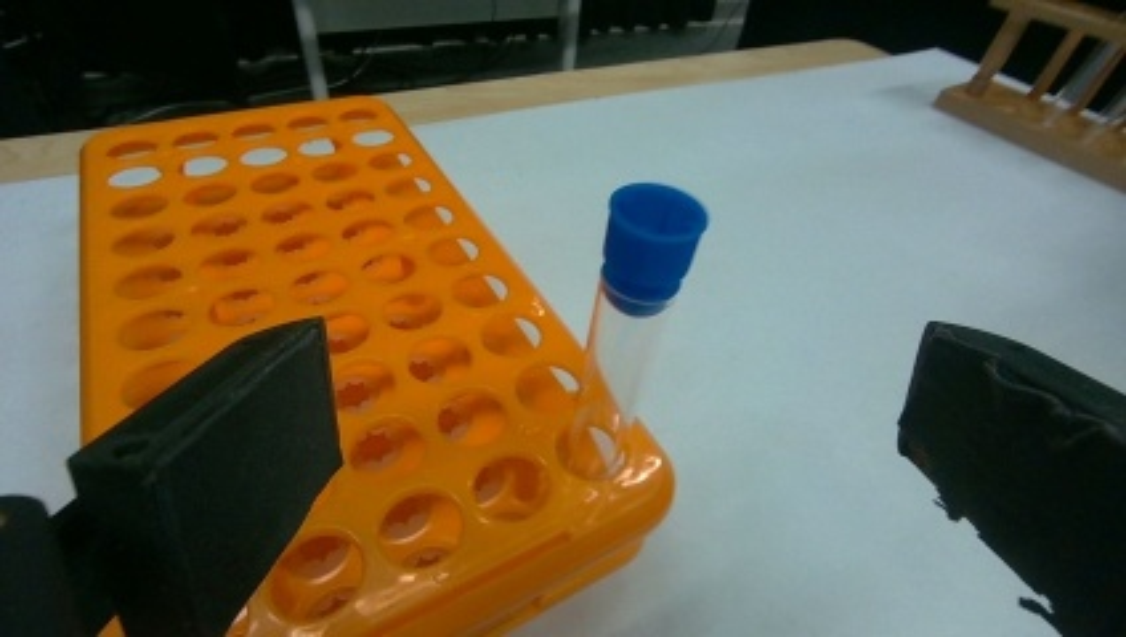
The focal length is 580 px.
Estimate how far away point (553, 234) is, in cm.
29.3
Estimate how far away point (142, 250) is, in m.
0.19
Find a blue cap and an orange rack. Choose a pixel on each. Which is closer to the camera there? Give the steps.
Blue cap: at (659, 218), depth ≈ 9.7 cm
Orange rack: at (274, 216), depth ≈ 21.2 cm
Compare the depths: 9.7 < 21.2
Closer to the camera: blue cap
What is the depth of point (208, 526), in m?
0.06
